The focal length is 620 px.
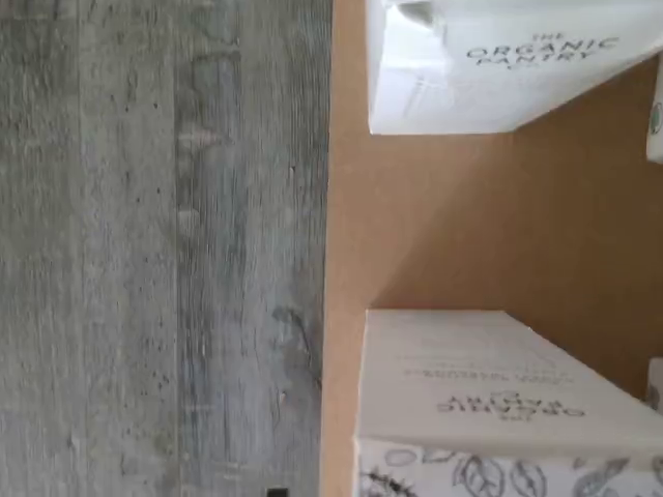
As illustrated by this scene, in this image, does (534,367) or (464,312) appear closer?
(534,367)

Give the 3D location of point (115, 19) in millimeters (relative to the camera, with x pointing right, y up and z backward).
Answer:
(-129, 137, -359)

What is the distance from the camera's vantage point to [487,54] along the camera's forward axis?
0.13 meters

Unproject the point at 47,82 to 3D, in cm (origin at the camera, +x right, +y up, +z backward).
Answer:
(-16.9, 10.2, -36.2)

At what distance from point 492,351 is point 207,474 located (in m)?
0.25

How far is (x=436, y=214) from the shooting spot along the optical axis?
29.3 centimetres

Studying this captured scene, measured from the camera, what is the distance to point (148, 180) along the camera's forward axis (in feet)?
1.20

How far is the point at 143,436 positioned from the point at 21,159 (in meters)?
0.18

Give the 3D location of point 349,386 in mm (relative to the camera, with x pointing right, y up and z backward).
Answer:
(4, -61, -300)

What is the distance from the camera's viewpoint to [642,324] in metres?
0.29

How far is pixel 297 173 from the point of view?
0.37 metres

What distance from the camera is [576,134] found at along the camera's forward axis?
0.29 metres

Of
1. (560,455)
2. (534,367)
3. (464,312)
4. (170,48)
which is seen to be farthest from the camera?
(170,48)

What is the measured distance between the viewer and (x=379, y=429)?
121 millimetres

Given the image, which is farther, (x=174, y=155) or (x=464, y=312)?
(x=174, y=155)

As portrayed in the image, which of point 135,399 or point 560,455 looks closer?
point 560,455

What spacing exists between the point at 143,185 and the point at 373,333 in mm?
201

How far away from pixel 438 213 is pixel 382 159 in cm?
3.6

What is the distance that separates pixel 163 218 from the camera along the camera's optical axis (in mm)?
368

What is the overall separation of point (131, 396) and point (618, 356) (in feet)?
0.89

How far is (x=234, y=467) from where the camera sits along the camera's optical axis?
1.246 feet

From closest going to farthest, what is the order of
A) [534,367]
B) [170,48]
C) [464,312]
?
[534,367] → [464,312] → [170,48]

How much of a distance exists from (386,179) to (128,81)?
17.2cm
